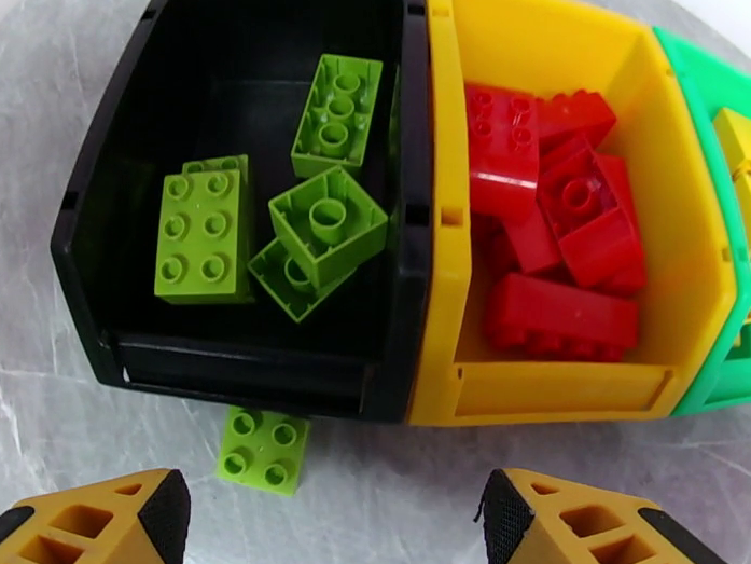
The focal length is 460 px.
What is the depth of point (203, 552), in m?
0.165
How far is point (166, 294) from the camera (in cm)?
15.9
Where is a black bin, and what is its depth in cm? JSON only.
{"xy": [210, 81], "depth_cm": 23.1}
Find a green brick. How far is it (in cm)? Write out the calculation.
Location: (342, 97)
Edges: (304, 111), (369, 125)
Apparent span = sqrt((369 - 304)^2 + (125 - 111)^2) = 66 px
Actual span: about 3.1 cm
Distance = focal length * actual span / apparent span = 460 * 3.1 / 66 = 21.6 cm
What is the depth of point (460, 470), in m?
0.173
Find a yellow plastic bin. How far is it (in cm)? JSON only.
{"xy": [498, 33], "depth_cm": 17.9}
